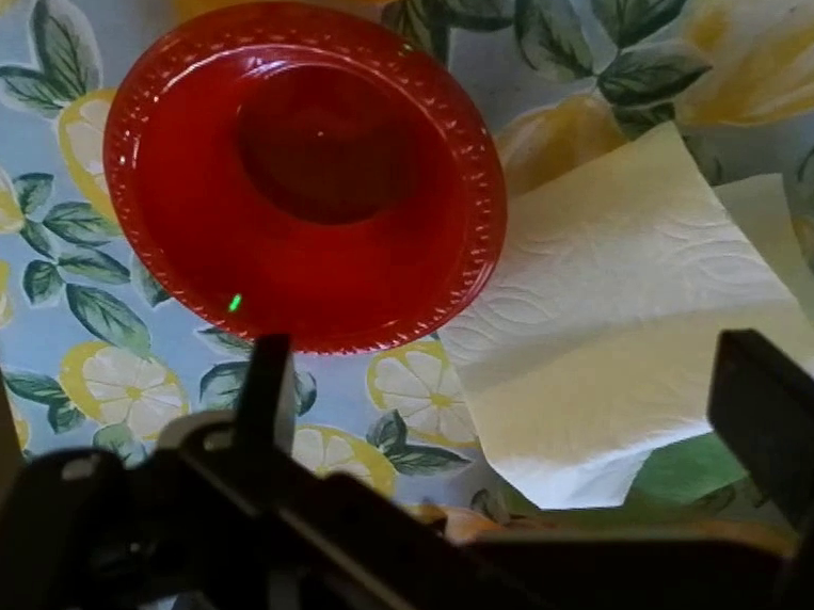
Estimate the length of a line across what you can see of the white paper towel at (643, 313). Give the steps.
Real size ~ 13.5 cm
Edges: (465, 400), (780, 248)
Size in pixels = sqrt((780 - 465)**2 + (400 - 248)**2) = 350 px
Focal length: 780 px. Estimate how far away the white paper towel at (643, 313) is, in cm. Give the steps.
Distance from the camera = focal length * real size / size in pixels = 780 * 13.5 / 350 = 30.1 cm
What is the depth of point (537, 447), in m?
0.313
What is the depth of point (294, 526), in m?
0.089
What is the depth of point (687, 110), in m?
0.283
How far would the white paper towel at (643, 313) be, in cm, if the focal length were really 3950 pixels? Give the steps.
Distance from the camera = focal length * real size / size in pixels = 3950 * 13.5 / 350 = 152.4 cm
